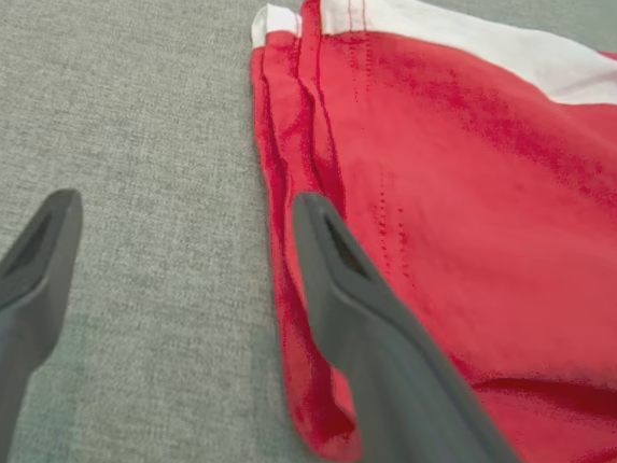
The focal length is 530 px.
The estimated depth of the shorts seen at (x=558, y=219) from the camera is 18.2 cm.
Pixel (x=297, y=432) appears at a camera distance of 12.9 cm.
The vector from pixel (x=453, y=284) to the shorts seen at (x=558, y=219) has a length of 4.9 cm.
